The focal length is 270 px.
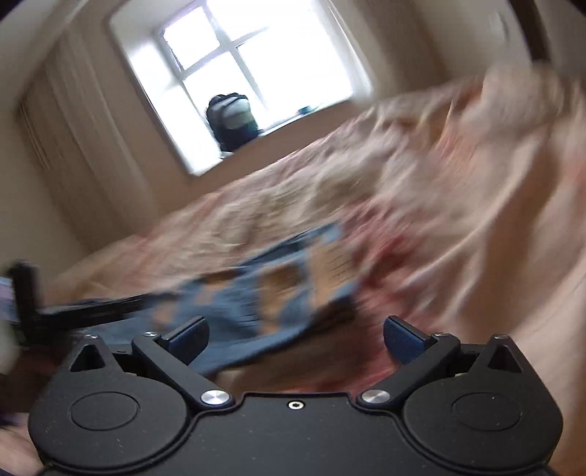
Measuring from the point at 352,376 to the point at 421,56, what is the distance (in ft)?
5.636

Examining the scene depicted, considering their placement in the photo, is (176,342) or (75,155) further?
(75,155)

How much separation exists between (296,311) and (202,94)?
266.0cm

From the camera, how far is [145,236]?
0.692 meters

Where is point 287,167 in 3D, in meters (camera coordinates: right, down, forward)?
(-0.020, -0.168, 0.535)

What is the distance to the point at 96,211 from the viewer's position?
184.9 cm

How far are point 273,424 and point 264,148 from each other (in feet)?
6.027

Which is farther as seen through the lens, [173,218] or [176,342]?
[173,218]

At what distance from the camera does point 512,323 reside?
0.357ft

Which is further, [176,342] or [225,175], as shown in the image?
[225,175]

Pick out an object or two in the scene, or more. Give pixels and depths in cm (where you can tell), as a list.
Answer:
- window (238, 73)
- pants (264, 289): 24.5 cm

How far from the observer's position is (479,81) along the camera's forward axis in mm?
446

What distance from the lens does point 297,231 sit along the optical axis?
330mm

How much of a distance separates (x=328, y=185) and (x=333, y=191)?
0.020m

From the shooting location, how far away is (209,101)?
1.739 meters

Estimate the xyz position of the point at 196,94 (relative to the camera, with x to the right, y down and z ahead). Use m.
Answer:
(-0.966, -1.497, 2.176)

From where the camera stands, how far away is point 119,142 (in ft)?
5.252

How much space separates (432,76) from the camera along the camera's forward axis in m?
1.222
